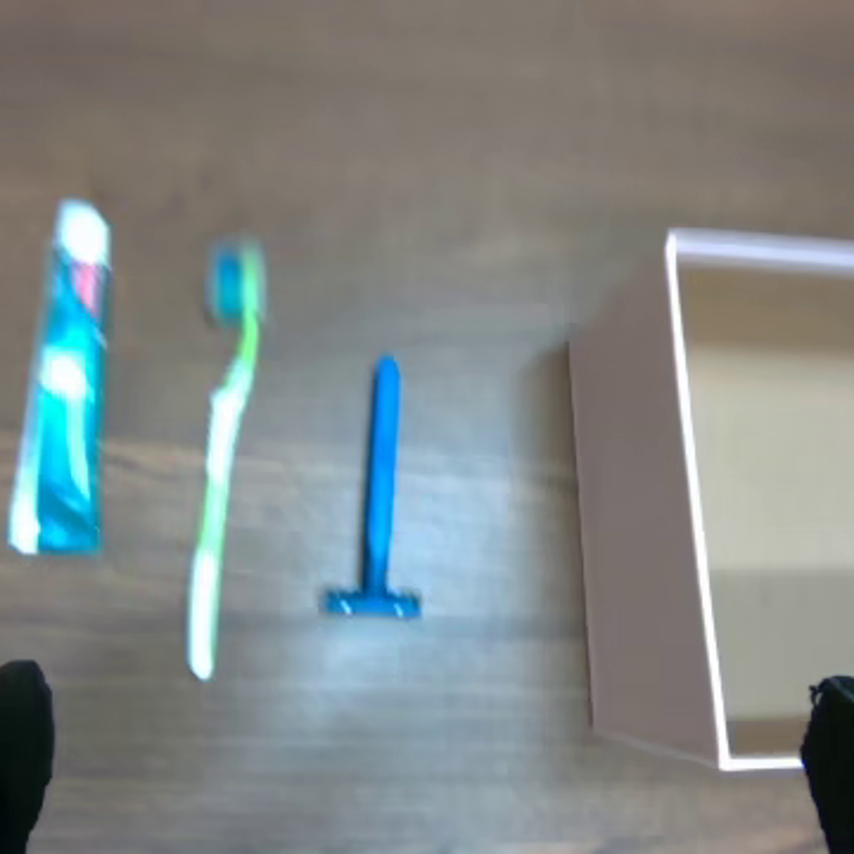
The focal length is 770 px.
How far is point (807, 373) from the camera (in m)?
0.404
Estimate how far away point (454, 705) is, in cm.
32.7
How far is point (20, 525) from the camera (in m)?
0.308
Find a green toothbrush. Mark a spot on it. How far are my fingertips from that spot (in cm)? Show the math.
Where the fingertips would meet: pixel (426, 702), depth ≈ 9.5 cm
Green toothbrush: pixel (238, 271), depth ≈ 35.9 cm
Ahead = object depth − fingertip depth = 35.9 − 9.5 = 26.4 cm
Right of the fingertips ≈ -9.0 cm
Down from the fingertips ≈ -10.7 cm
Straight-line distance = √(ahead² + right² + down²) = √(26.4² + (-9.0)² + (-10.7)²) = 29.9 cm
